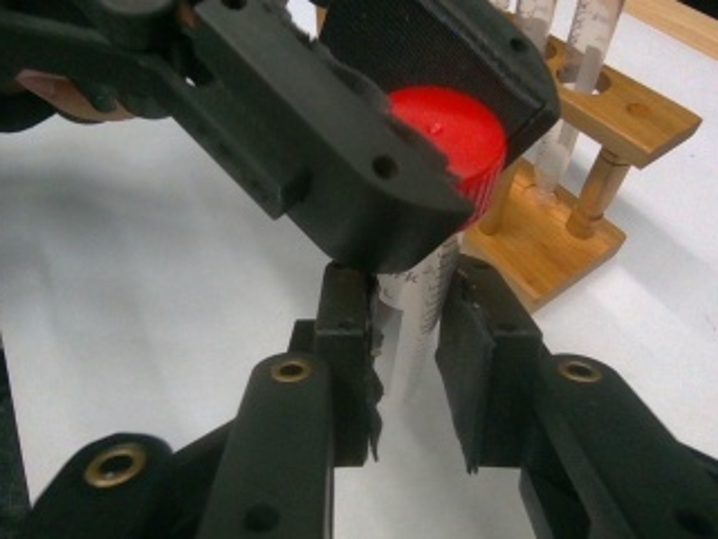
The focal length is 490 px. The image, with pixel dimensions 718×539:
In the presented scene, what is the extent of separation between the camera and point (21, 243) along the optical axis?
26.4cm

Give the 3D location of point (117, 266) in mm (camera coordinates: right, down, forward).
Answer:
(-127, -2, 256)

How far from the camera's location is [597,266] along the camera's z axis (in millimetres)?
249

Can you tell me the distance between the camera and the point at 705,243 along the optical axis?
0.863 feet

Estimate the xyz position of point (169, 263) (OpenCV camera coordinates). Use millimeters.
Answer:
(-100, -3, 257)

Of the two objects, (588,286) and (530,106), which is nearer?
(530,106)

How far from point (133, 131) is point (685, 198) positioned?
13.67 inches

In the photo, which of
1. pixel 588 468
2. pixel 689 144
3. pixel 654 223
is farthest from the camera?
pixel 689 144

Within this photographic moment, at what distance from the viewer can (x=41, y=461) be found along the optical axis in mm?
196

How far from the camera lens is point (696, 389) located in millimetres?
215

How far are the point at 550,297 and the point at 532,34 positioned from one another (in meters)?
0.12

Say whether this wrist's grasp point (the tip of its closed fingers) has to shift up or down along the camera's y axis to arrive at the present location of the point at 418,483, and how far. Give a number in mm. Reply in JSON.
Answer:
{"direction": "down", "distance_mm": 78}

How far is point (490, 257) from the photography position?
0.24 m

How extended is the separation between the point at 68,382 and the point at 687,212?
33.4 cm

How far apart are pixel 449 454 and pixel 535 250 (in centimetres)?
10.8

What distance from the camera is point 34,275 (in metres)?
0.25

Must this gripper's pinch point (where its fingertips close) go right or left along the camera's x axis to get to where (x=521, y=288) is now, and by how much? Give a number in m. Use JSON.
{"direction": "right", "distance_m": 0.068}

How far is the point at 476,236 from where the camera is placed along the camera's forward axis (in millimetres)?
248

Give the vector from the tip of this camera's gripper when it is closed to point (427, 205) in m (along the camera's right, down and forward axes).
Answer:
(0.000, -0.014, -0.053)

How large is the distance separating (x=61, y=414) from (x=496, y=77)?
221 millimetres

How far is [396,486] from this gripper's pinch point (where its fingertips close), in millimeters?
112

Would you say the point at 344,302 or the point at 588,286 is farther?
the point at 588,286

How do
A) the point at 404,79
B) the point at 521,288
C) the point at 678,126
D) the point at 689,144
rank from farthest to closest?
1. the point at 689,144
2. the point at 521,288
3. the point at 678,126
4. the point at 404,79

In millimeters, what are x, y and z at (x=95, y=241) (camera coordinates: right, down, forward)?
(-144, -15, 265)

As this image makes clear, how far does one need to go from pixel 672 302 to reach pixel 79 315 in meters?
0.29

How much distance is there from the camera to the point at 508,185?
8.67 inches

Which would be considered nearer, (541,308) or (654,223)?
(541,308)
